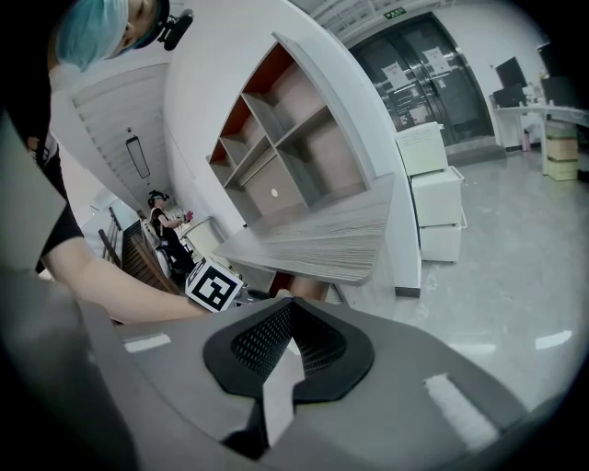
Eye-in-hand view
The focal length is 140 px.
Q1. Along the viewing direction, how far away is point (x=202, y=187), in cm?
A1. It's roughly 154.4 cm from the lens.

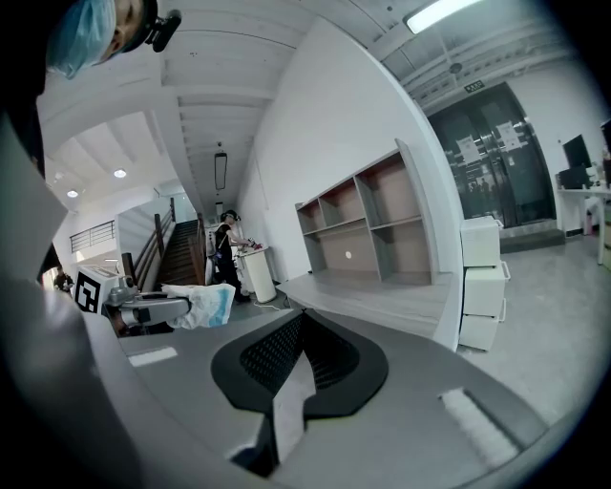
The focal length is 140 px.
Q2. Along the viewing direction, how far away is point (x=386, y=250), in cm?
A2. It's roughly 71.2 cm from the lens.

